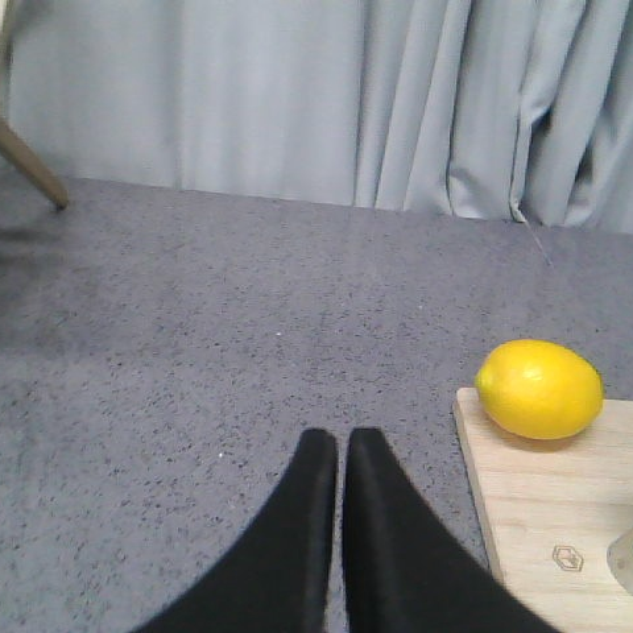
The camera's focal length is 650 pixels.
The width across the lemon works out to 8.0 centimeters.
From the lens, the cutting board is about 40.2 centimeters away.
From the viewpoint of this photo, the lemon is 40.5 centimeters away.
